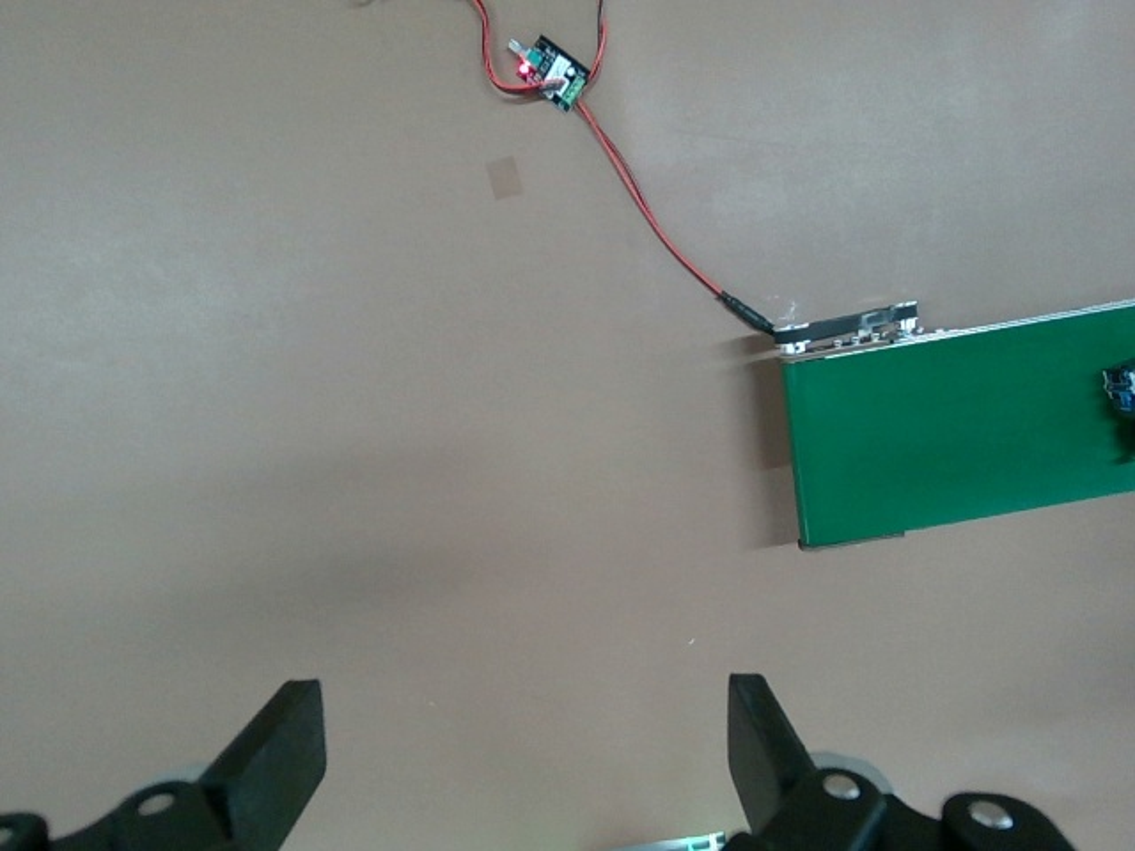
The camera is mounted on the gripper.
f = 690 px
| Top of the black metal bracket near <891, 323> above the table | 0.065 meters |
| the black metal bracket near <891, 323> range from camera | 0.537 meters |
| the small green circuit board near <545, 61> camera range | 0.528 meters |
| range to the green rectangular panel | 0.529 meters |
